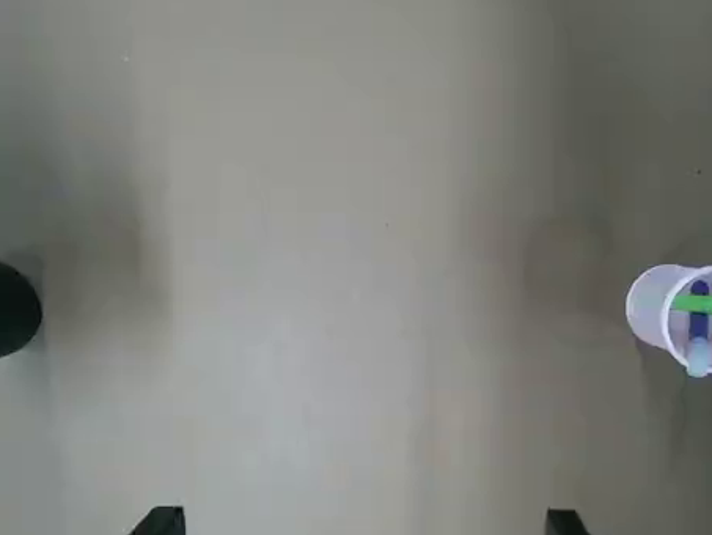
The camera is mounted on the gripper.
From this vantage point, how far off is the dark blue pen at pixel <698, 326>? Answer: about 20.5 inches
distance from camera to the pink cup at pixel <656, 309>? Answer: about 20.0 inches
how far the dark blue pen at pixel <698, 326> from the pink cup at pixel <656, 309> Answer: about 2.0 inches
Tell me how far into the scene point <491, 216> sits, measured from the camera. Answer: about 23.1 inches
